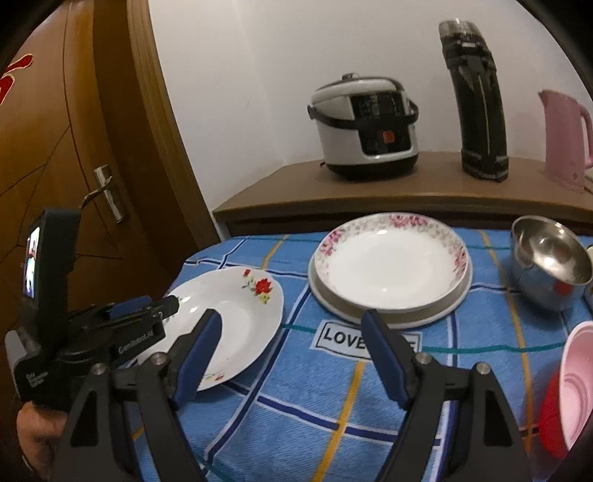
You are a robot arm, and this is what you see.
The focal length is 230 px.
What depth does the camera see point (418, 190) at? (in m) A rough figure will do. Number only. 0.32
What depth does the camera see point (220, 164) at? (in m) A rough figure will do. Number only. 0.51
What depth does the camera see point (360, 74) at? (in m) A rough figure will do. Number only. 0.51
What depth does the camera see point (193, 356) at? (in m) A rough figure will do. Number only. 0.07
